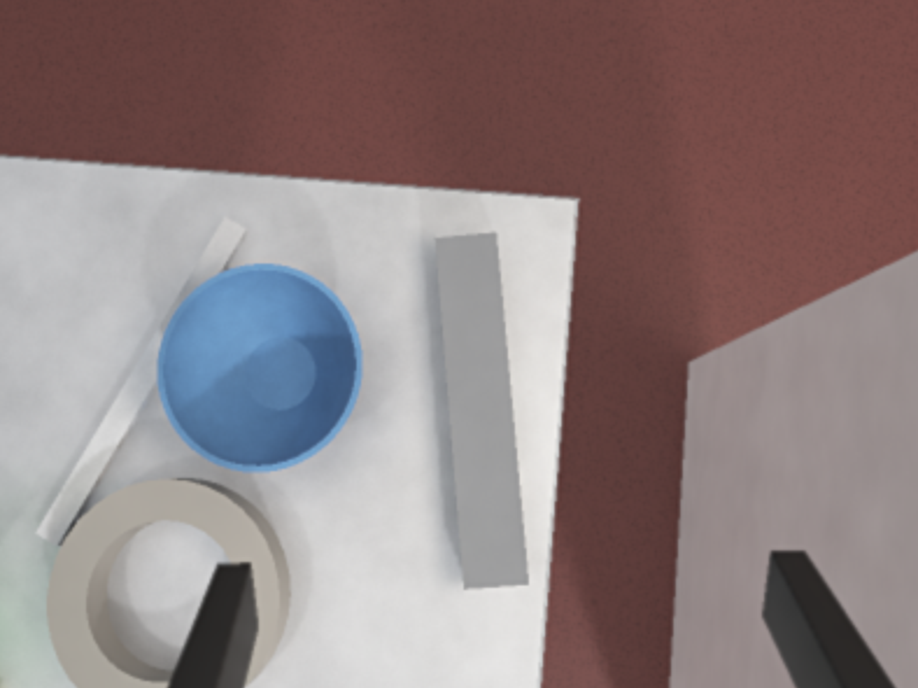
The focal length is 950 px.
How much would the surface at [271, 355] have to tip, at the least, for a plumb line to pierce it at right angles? 1 degree.
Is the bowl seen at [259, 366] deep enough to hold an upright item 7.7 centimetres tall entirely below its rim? No.
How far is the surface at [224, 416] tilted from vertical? 39 degrees.
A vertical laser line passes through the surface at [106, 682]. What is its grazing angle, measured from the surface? 90 degrees.
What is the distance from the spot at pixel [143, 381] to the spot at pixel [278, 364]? 7.1 centimetres.
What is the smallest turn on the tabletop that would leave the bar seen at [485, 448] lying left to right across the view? 85 degrees.
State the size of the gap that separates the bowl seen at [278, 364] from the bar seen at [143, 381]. 2.2 centimetres.
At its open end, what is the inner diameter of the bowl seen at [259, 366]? 9.4 centimetres.
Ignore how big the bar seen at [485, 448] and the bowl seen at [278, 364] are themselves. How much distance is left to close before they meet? 4.2 centimetres.
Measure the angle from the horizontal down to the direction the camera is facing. 83 degrees.
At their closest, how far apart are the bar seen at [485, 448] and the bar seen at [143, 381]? 10.2 centimetres.
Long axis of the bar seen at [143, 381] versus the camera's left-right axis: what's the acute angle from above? 61 degrees.
